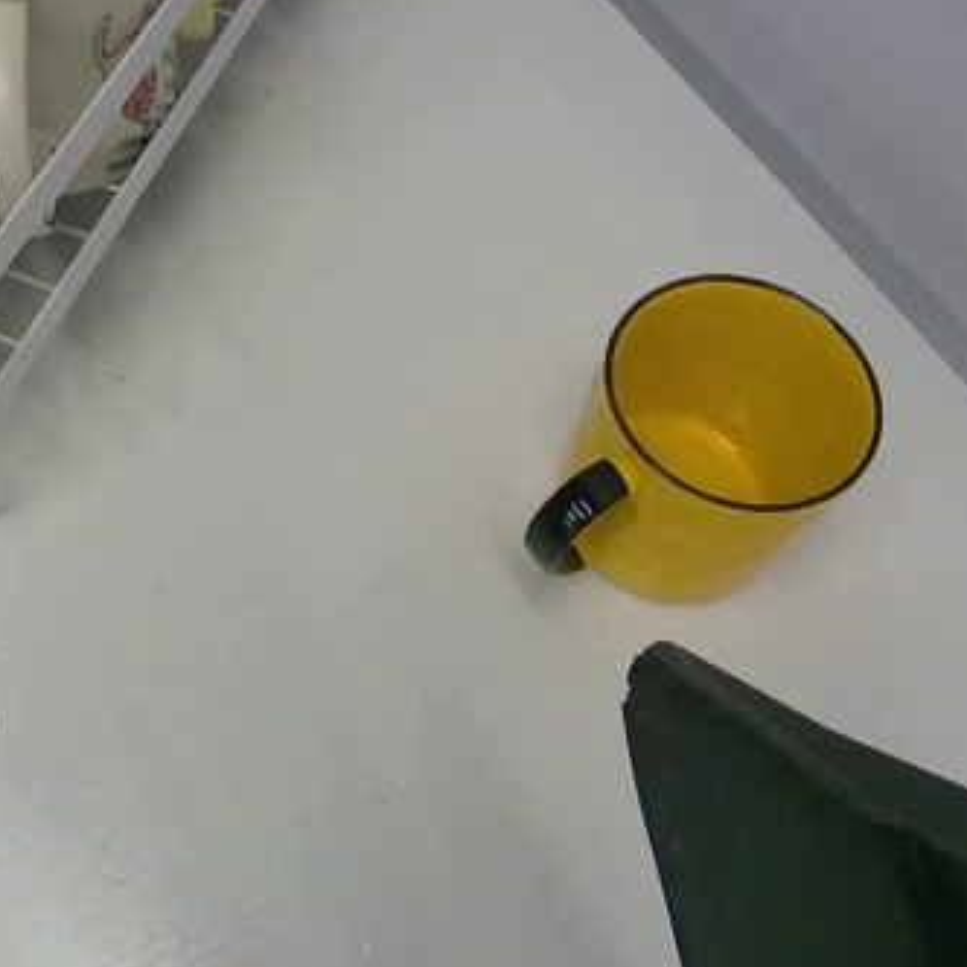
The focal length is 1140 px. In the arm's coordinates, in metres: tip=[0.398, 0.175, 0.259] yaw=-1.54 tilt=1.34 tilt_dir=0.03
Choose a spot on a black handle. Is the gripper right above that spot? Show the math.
Black handle: pixel (598, 487)
Spot straight below the gripper: (288, 919)
Error right in the picture ≈ 0.094 m
Error up in the picture ≈ 0.118 m
Picture right, in the arm's axes = (cos(yaw), sin(yaw)) = (cos(-1.54), sin(-1.54)) = (0.031, -1.000)
Picture up, in the arm's axes = (-sin(yaw), cos(yaw)) = (1.000, 0.031)
Move = error right × picture right + error up × picture up = 0.094 × (0.031, -1.000) + 0.118 × (1.000, 0.031) = (0.121, -0.090) m
New position = tip + move = (0.398, 0.175) + (0.121, -0.090) = (0.519, 0.085) m
Distance to move = √(0.121² + (-0.090)²) = 0.151 m
Lined up (within 0.02 m)? 0.151 ≥ 0.02, so no
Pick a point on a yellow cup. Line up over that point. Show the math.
Yellow cup: pixel (735, 406)
Spot straight below the gripper: (288, 919)
Error right in the picture ≈ 0.164 m
Error up in the picture ≈ 0.179 m
Picture right, in the arm's axes = (cos(yaw), sin(yaw)) = (cos(-1.54), sin(-1.54)) = (0.031, -1.000)
Picture up, in the arm's axes = (-sin(yaw), cos(yaw)) = (1.000, 0.031)
Move = error right × picture right + error up × picture up = 0.164 × (0.031, -1.000) + 0.179 × (1.000, 0.031) = (0.184, -0.158) m
New position = tip + move = (0.398, 0.175) + (0.184, -0.158) = (0.582, 0.017) m
Distance to move = √(0.184² + (-0.158)²) = 0.243 m
Lined up before the move (within 0.02 m)? 0.243 ≥ 0.02, so no
